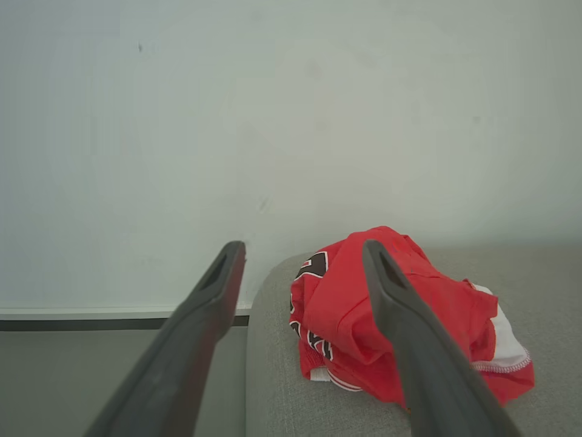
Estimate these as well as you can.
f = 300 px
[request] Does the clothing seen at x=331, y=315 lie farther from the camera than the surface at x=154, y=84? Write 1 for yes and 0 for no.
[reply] 0
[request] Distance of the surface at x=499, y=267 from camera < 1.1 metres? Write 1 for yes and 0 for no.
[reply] 1
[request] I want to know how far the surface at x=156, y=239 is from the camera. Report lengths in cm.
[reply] The surface at x=156, y=239 sits about 58.8 centimetres away.
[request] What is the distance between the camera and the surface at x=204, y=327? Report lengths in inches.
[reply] That's 3.0 inches.
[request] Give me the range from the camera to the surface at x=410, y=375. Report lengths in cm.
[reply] I'd say 6.4 centimetres.
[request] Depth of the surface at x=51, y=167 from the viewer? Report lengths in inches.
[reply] The camera is 20.1 inches from the surface at x=51, y=167.
